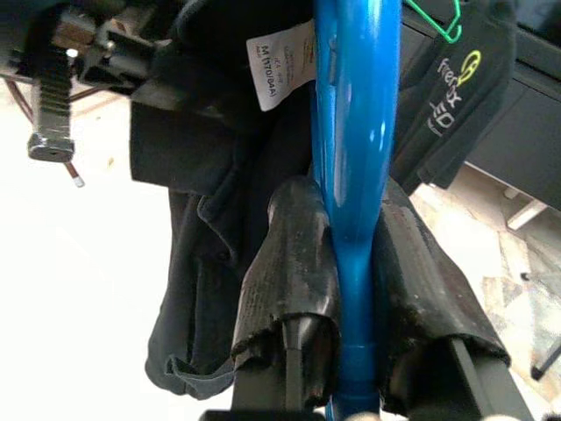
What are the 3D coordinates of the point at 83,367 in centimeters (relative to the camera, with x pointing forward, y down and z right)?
(70.1, 31.8, -38.9)

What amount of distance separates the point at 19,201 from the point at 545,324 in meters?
1.576

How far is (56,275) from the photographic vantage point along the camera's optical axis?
80.8cm

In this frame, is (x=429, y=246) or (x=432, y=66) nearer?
(x=429, y=246)

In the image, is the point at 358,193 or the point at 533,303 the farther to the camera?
the point at 533,303

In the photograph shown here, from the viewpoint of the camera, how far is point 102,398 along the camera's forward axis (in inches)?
26.54

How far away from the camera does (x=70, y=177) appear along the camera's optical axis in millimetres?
988

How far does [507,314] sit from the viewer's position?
1106mm

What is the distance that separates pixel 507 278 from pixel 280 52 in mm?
1389

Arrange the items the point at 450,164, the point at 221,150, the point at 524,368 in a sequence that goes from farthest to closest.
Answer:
the point at 524,368 > the point at 450,164 > the point at 221,150

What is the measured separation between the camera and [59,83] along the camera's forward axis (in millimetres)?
109

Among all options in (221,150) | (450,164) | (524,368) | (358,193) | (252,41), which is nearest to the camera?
(358,193)

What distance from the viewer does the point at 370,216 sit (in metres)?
0.060

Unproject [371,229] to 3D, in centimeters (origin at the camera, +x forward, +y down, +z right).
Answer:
(6.1, 0.4, 1.6)

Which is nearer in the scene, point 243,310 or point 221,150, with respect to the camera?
point 243,310

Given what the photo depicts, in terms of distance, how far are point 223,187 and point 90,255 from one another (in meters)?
0.837

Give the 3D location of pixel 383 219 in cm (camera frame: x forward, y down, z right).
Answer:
(6.6, 0.2, 1.9)

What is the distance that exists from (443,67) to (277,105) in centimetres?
82.7

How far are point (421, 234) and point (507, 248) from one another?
5.003ft

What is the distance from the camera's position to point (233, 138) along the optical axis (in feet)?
0.490

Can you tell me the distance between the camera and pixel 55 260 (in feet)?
2.722

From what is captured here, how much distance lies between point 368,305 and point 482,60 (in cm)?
82.1

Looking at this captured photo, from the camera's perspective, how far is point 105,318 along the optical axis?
77.4 cm
